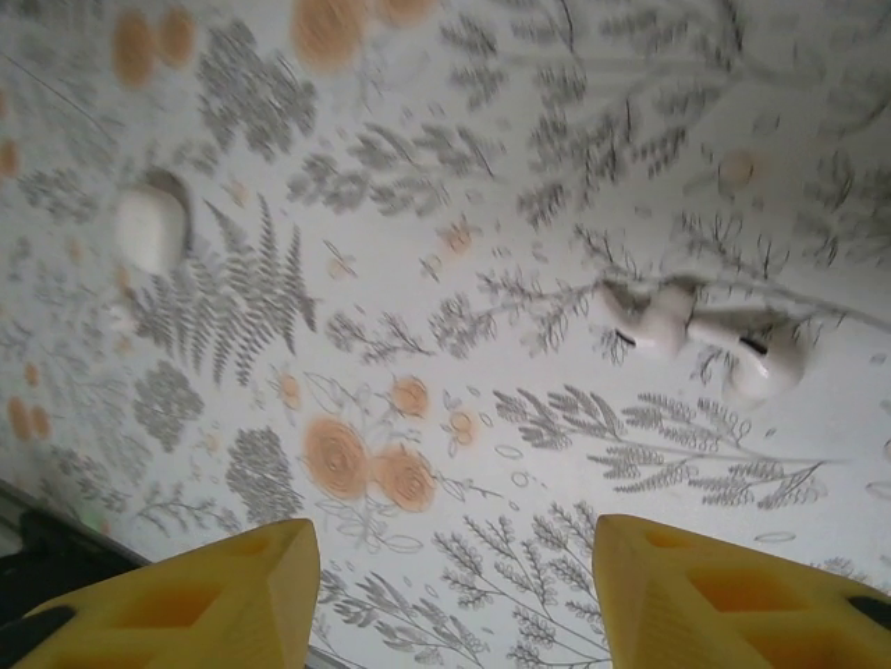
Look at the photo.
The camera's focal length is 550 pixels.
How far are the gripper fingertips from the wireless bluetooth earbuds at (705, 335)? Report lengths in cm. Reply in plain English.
It measures 11.4 cm.
